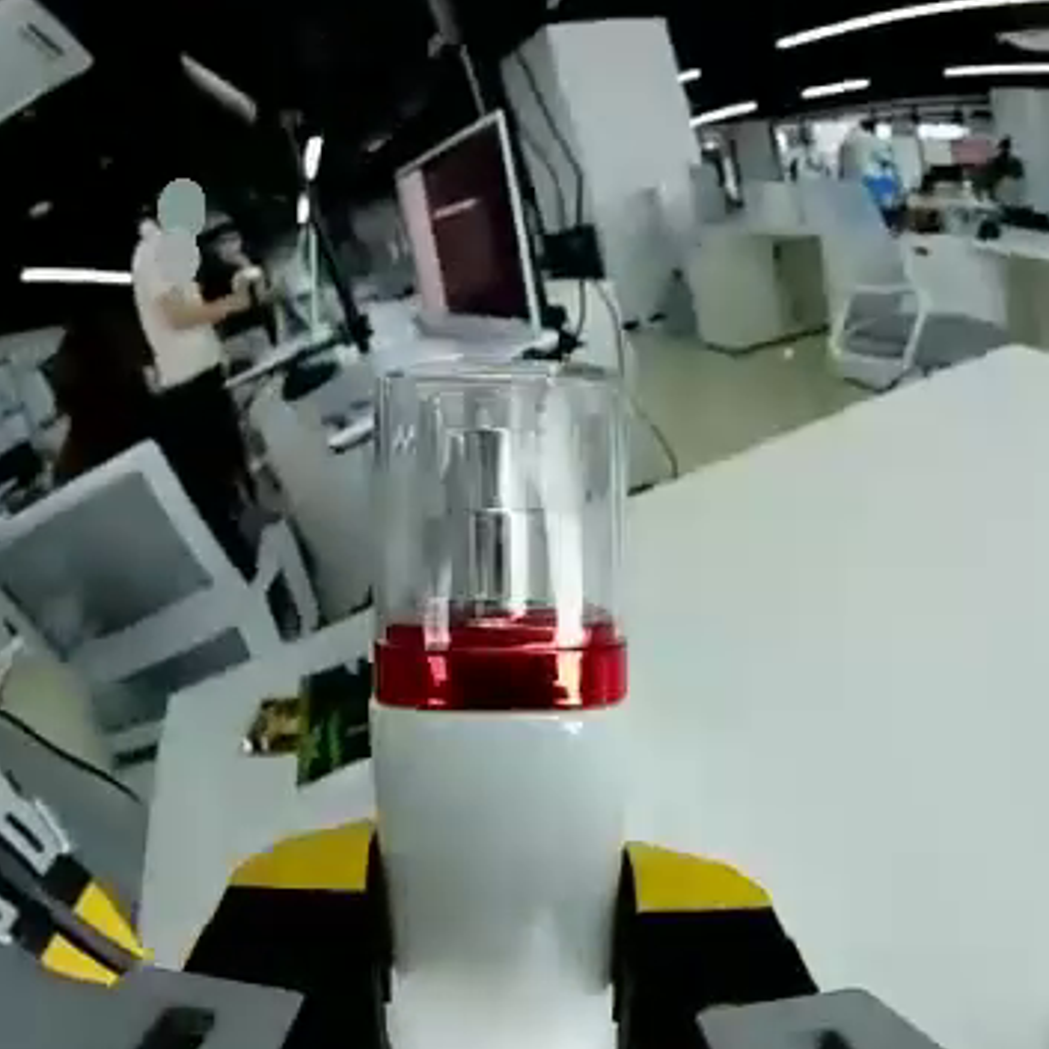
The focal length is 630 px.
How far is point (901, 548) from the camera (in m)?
0.39
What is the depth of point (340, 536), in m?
1.81
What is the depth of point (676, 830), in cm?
26.4
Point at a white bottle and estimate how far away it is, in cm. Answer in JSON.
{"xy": [500, 690], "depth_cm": 8.2}
